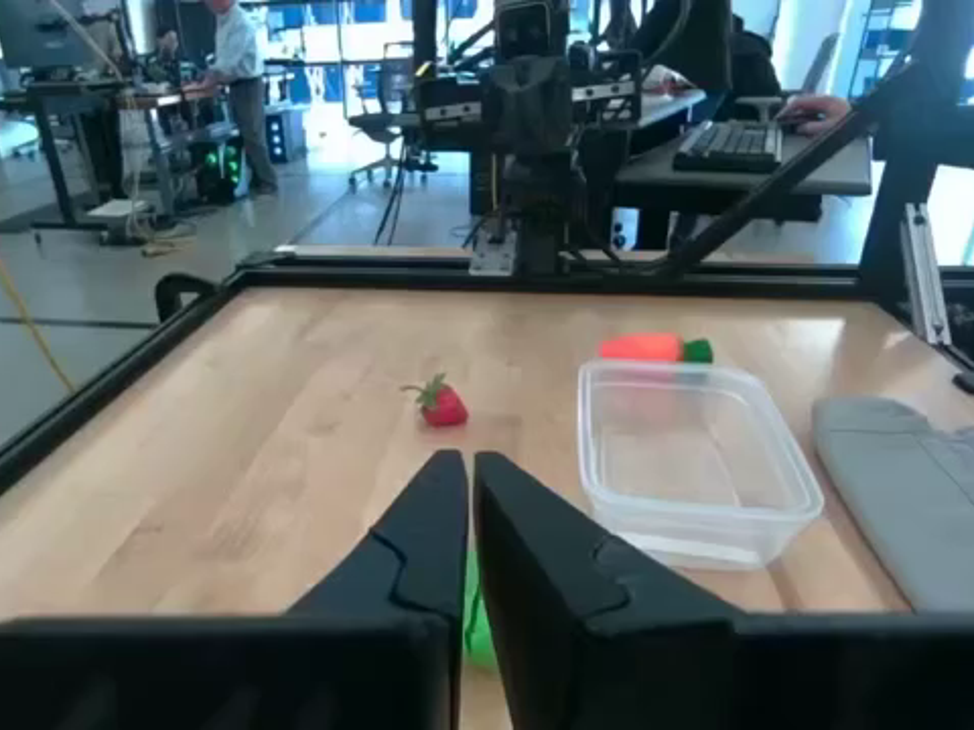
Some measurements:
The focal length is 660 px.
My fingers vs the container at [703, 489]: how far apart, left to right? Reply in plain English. For the container at [703, 489]: 7 in to the right.
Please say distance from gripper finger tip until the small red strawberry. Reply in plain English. It's 16 in.
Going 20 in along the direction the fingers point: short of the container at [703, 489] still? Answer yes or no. no
